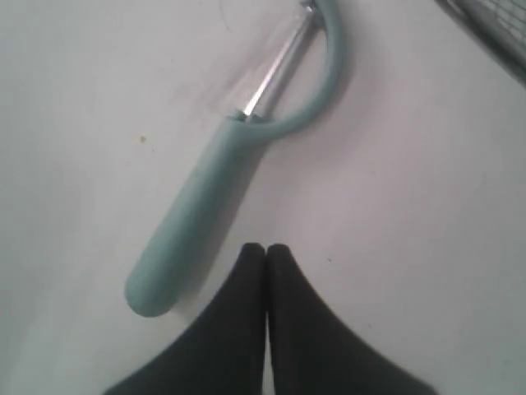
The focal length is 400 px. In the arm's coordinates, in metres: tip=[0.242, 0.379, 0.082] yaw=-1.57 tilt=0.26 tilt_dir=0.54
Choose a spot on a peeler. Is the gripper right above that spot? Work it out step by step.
Peeler: pixel (197, 222)
Going straight down, the gripper lands at: (282, 237)
Offset right in the image ≈ -0.038 m
Offset up in the image ≈ 0.006 m
Image right, in the arm's axes = (cos(yaw), sin(yaw)) = (cos(-1.57), sin(-1.57)) = (0.001, -1.000)
Image up, in the arm's axes = (-sin(yaw), cos(yaw)) = (1.000, 0.001)
Move = offset right × image right + offset up × image up = -0.038 × (0.001, -1.000) + 0.006 × (1.000, 0.001) = (0.006, 0.038) m
New position = tip + move = (0.242, 0.379) + (0.006, 0.038) = (0.248, 0.417) m
Length of the move = √(0.006² + 0.038²) = 0.038 m
Lined up (within 0.02 m)? 0.038 ≥ 0.02, so no
